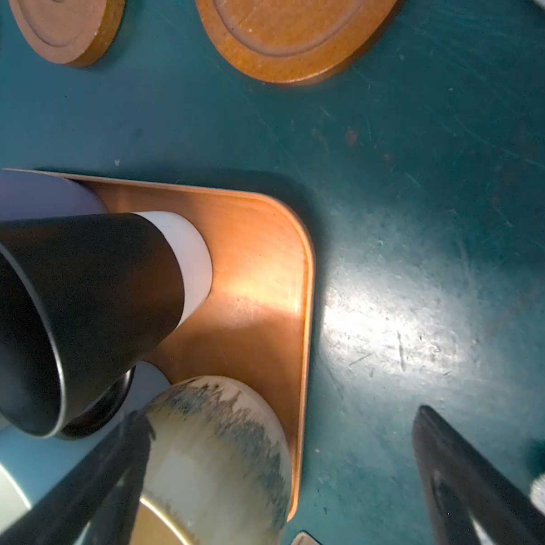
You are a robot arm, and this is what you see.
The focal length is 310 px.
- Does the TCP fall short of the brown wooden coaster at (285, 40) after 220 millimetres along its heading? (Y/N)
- N
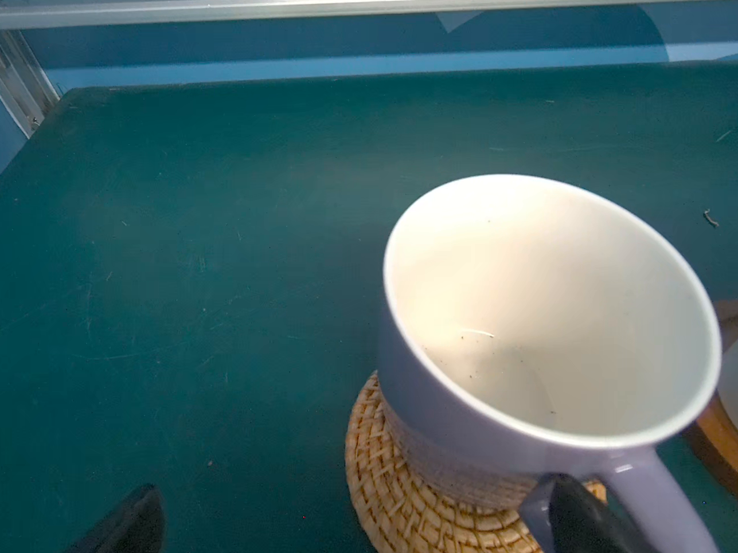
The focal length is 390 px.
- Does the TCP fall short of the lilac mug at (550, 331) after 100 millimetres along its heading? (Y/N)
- N
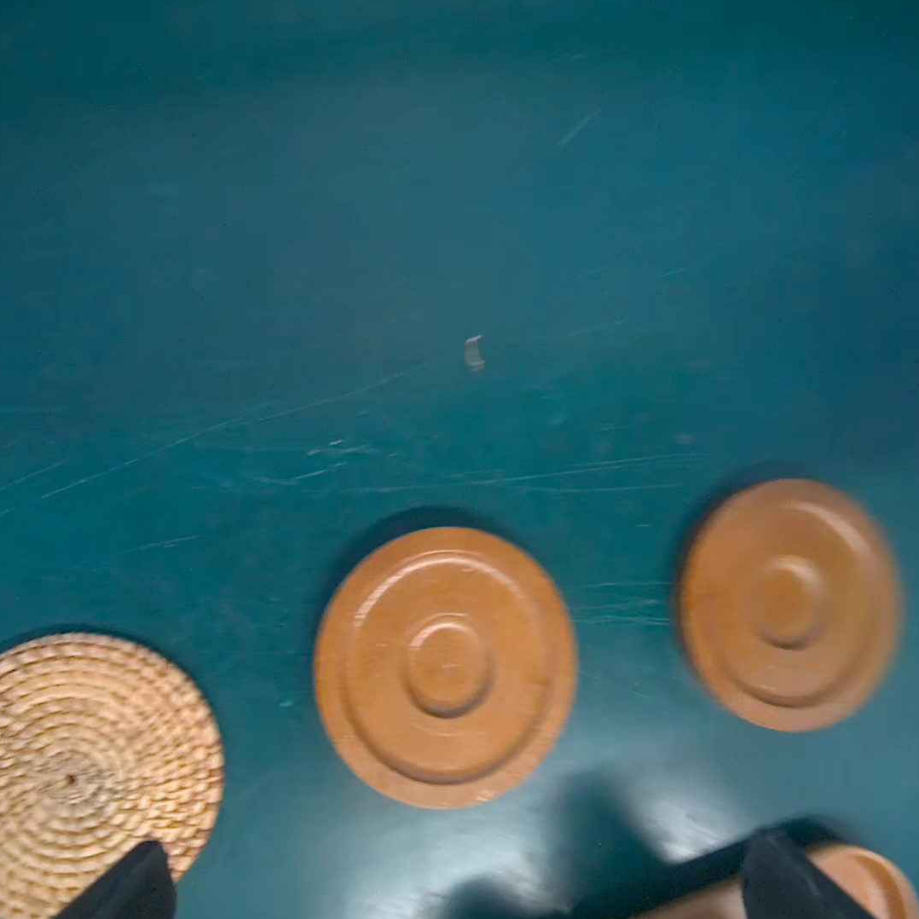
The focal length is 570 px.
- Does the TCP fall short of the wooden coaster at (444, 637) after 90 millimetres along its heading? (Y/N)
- Y
